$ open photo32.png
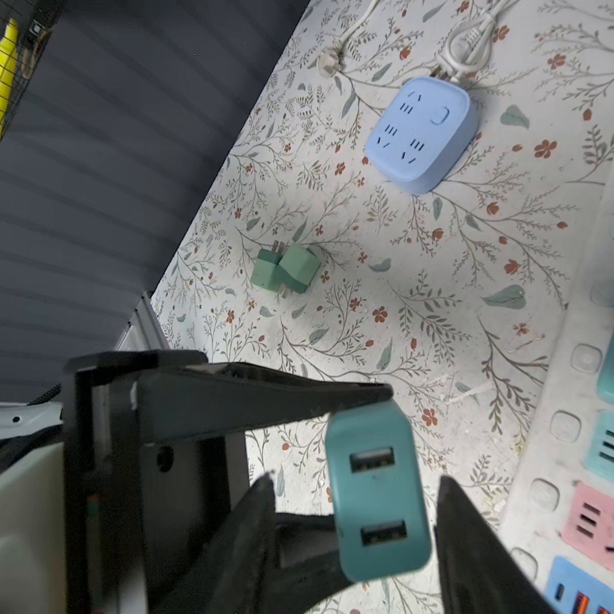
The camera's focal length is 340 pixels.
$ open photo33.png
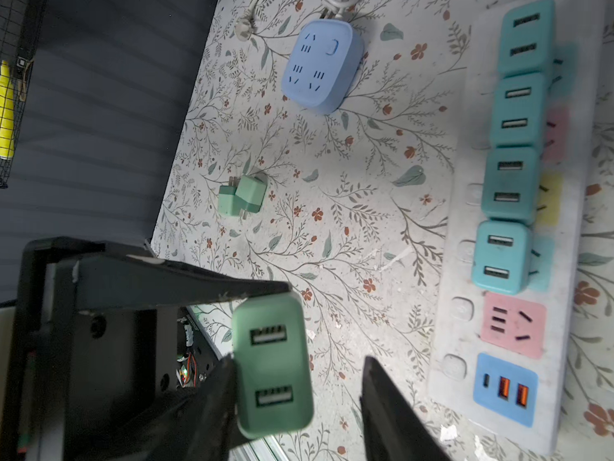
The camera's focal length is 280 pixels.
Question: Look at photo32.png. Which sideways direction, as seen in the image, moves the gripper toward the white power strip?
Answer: Right.

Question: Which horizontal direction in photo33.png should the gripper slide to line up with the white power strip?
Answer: Right.

